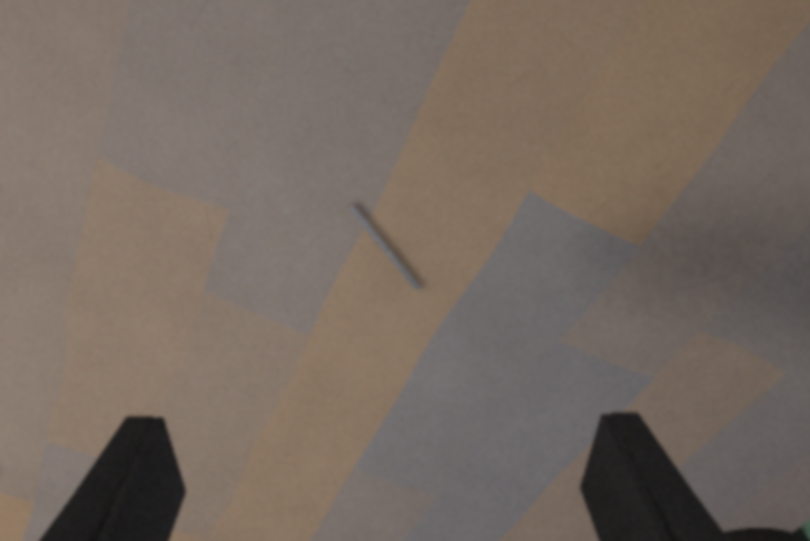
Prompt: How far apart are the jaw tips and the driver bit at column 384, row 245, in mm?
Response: I'd put it at 120 mm.

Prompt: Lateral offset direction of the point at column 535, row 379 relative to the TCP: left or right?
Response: Hmm, right.

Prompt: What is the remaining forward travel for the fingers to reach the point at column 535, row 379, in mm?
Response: It's 118 mm.

